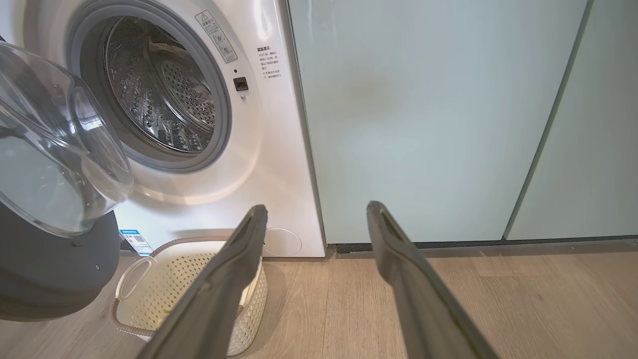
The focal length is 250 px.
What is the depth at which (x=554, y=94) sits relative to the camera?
0.381 metres

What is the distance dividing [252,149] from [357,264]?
0.413 metres

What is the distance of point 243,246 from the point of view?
0.296 ft

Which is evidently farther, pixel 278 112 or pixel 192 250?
pixel 192 250

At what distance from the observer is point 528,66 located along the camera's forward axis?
363 mm

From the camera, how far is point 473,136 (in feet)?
1.423

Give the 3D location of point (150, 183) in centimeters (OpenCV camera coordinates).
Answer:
(-41.3, 1.2, 59.4)

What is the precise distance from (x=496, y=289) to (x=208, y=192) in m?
0.714

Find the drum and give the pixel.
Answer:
(159,94)

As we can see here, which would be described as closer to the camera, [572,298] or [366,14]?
[366,14]

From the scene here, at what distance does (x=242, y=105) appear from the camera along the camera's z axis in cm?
46.0

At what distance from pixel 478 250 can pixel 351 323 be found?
0.397 meters

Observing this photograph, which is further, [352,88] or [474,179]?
[474,179]

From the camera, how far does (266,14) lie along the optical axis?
35.8cm

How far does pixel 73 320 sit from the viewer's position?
2.075 ft

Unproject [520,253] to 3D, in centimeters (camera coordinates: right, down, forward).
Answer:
(52.8, 19.6, 62.5)

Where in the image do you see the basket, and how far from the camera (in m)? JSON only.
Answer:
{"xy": [200, 240], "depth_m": 0.618}

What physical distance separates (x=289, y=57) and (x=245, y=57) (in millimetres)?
81

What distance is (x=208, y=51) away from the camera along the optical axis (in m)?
0.413
